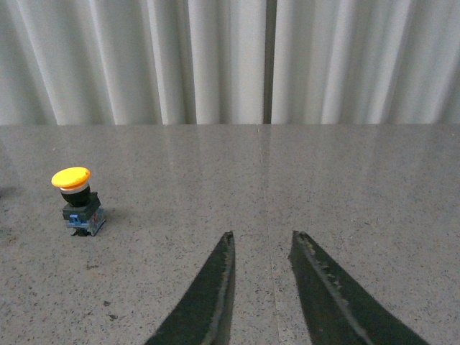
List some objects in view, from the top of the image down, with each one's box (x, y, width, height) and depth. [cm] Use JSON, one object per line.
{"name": "white curtain", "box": [0, 0, 460, 124], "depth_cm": 63.2}
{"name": "yellow and black toy", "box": [51, 167, 54, 69], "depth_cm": 31.8}

